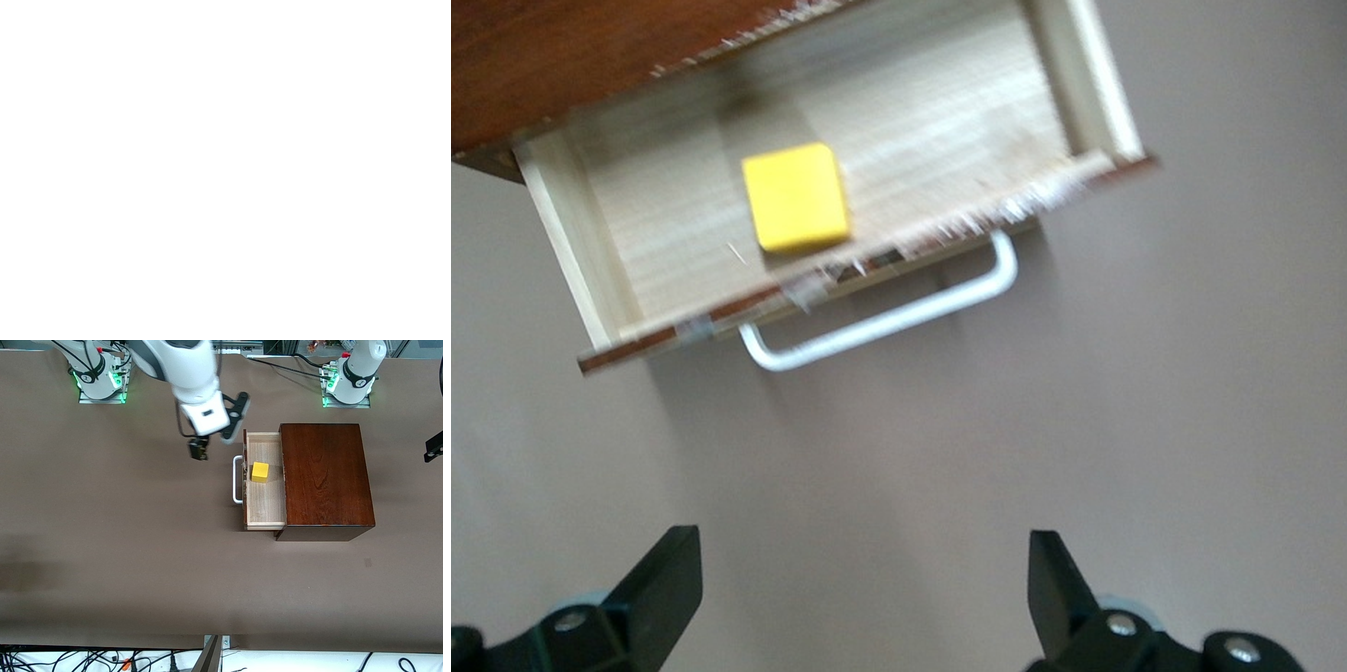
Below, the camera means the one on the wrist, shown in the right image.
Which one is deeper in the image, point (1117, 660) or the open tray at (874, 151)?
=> open tray at (874, 151)
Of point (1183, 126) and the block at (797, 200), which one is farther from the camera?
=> point (1183, 126)
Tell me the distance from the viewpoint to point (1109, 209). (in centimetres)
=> 46.8
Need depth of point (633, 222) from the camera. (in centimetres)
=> 36.4
